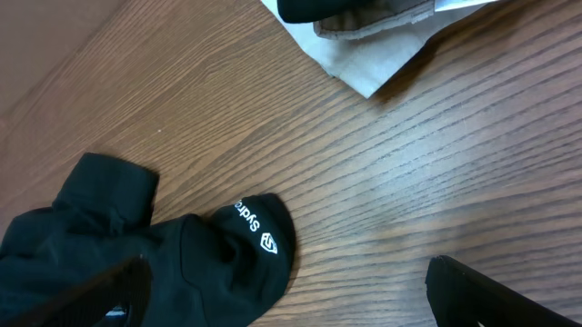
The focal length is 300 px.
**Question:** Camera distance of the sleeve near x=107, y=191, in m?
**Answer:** Roughly 0.352 m.

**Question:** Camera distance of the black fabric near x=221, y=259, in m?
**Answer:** Roughly 0.253 m.

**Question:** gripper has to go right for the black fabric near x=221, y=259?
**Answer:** No.

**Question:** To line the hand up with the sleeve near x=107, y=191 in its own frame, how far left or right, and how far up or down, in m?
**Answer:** 0.219 m left, 0.107 m down.

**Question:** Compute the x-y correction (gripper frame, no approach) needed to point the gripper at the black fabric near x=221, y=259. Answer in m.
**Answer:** 0.058 m left, 0.110 m down.

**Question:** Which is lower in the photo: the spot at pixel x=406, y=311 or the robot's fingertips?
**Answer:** The spot at pixel x=406, y=311.

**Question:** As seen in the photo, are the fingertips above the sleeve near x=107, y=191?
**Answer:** No.

